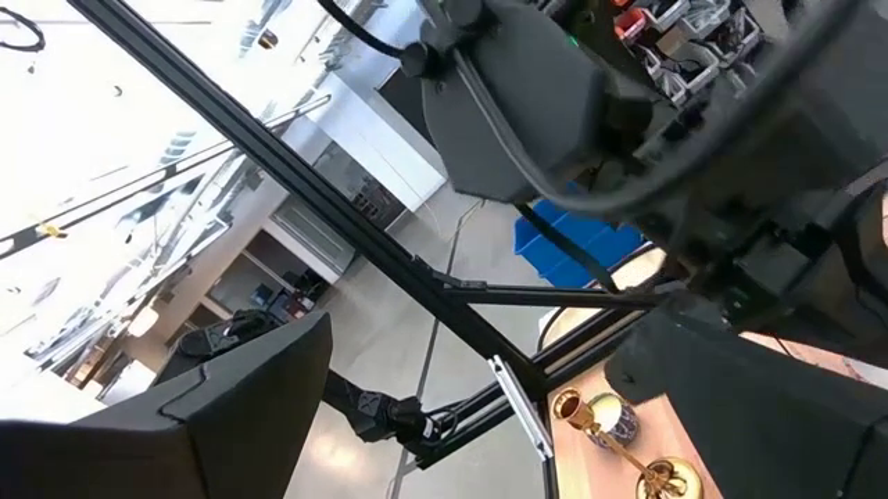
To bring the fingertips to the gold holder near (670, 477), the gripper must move 0.211 m right, 0.307 m down and 0.237 m forward.
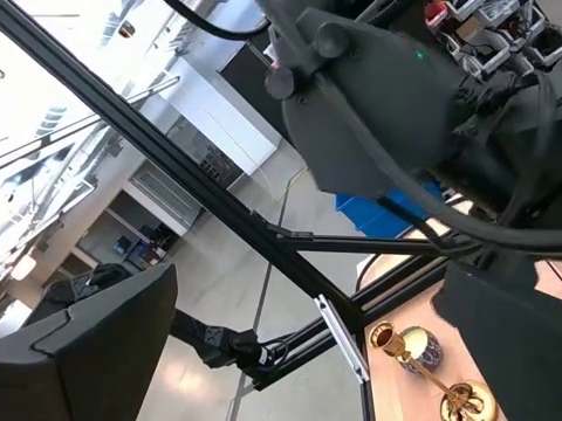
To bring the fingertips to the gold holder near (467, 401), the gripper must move 0.214 m right, 0.301 m down and 0.234 m forward.
